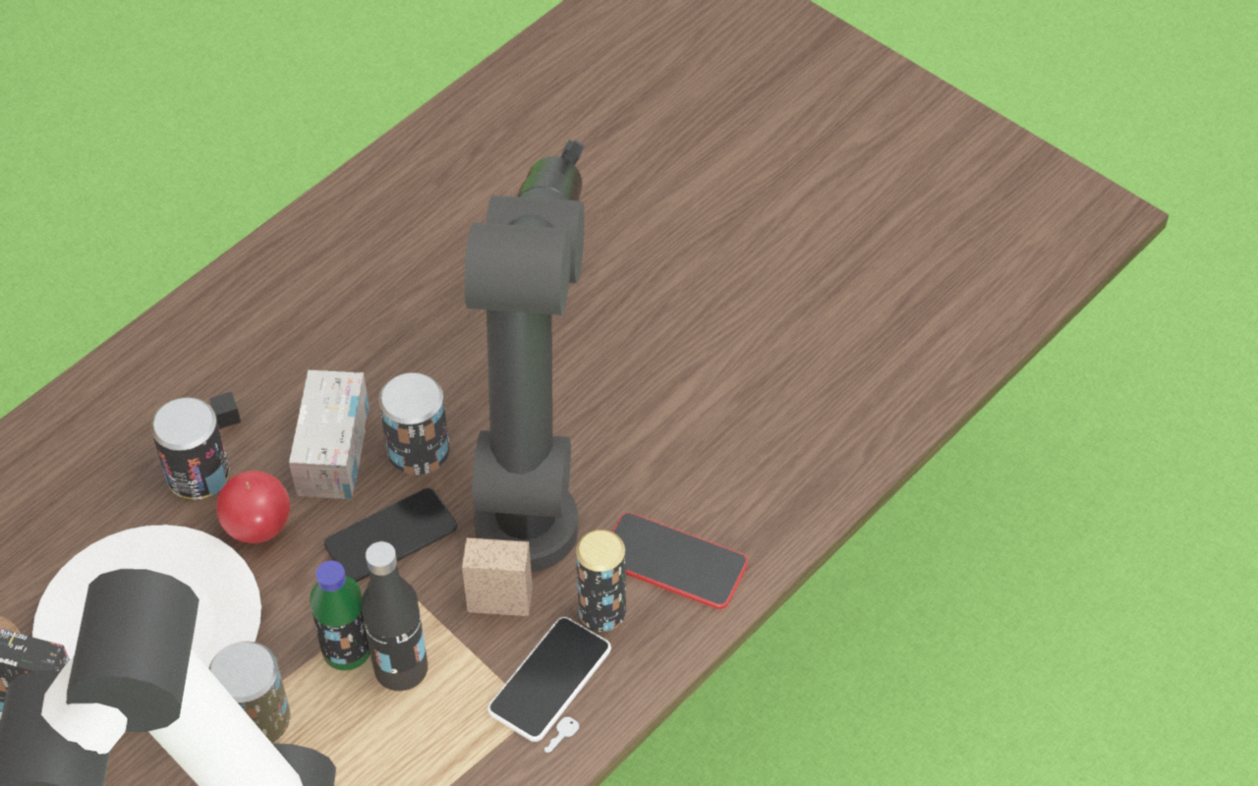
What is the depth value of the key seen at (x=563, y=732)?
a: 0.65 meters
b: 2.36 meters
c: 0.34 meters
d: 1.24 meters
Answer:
b
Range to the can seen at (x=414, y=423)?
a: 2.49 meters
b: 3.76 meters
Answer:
a
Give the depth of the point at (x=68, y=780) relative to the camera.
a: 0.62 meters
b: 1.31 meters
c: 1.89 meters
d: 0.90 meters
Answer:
c
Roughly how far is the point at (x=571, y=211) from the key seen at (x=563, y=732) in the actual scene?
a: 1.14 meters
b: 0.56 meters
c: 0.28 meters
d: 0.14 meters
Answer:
b
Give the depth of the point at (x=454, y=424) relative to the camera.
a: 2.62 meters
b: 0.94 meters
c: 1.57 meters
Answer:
a
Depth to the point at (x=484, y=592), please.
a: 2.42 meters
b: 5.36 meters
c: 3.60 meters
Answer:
a
